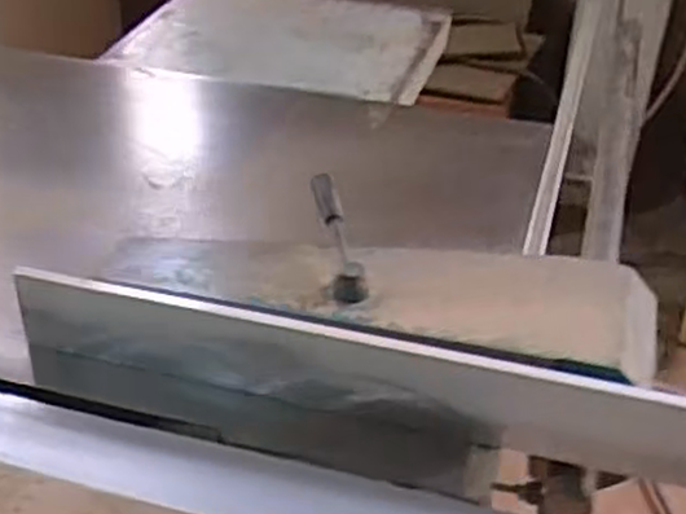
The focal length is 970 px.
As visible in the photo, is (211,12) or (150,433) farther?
(211,12)

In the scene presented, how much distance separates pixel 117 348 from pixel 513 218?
451 millimetres

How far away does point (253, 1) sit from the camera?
5.021 ft

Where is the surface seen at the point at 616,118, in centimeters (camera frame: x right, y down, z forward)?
(35.8, -18.1, 129.0)

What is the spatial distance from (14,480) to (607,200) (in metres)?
0.73

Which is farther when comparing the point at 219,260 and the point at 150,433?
the point at 219,260

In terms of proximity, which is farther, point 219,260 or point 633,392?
point 219,260

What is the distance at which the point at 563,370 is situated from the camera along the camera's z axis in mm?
765

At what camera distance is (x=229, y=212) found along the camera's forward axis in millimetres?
1070

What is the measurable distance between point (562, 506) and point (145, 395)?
355 millimetres

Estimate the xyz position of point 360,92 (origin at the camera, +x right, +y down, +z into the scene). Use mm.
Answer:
(22, -215, 1273)

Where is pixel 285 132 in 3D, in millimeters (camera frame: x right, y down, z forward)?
(-72, -154, 1199)

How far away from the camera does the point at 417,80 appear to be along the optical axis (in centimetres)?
135.0

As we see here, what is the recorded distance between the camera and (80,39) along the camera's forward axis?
239.7 centimetres

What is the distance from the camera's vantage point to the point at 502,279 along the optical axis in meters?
0.85

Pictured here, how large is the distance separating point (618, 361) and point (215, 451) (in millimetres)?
327

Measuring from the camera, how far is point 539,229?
1046 millimetres

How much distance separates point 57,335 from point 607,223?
1.988 ft

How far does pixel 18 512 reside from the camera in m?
0.67

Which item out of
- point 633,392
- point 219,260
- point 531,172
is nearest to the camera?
point 633,392

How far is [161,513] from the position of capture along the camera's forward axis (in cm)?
67.5

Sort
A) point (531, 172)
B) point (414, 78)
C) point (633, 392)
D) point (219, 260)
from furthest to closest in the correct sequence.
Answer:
point (414, 78) > point (531, 172) > point (219, 260) > point (633, 392)

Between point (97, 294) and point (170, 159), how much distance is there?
406 millimetres
